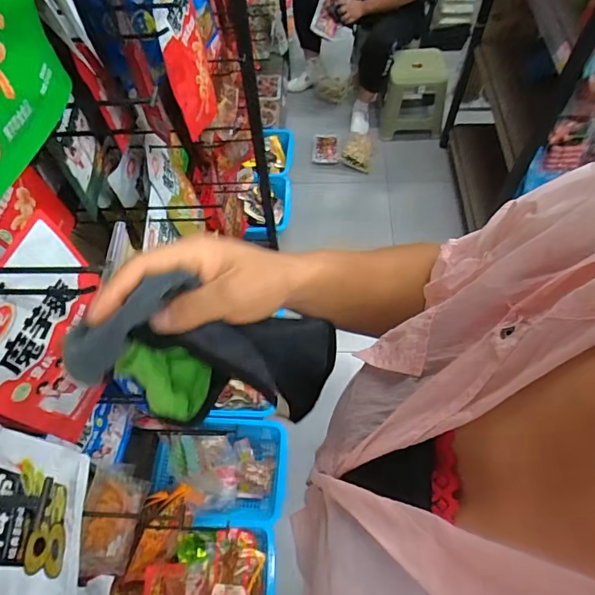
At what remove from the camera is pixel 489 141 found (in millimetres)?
1795

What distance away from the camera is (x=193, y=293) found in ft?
0.98

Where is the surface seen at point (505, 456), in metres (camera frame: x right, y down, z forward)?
(0.101, 0.077, 0.223)

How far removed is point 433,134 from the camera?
1847 mm

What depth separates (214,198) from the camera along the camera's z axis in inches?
48.22

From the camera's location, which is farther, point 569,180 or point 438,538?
point 569,180

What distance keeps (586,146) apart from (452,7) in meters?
1.04

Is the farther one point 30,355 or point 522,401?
point 30,355

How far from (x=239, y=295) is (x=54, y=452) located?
358 millimetres

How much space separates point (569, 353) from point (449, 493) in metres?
0.10

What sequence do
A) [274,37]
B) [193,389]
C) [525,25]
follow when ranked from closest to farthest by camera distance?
1. [193,389]
2. [525,25]
3. [274,37]

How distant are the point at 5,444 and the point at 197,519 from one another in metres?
0.82

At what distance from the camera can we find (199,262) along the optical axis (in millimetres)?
297

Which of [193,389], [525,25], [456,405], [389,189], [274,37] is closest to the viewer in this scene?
[456,405]

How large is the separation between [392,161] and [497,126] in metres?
0.41

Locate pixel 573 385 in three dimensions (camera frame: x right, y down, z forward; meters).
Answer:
(0.123, 0.039, 0.204)

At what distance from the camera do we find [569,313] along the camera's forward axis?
211 mm

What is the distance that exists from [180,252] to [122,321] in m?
0.06

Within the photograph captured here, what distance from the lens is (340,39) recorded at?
1.72m

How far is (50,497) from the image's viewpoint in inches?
18.66

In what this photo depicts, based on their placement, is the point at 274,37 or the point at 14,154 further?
the point at 274,37

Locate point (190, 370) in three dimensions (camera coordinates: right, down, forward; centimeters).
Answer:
(-7.8, 5.3, 33.4)

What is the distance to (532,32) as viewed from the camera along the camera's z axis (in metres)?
1.44
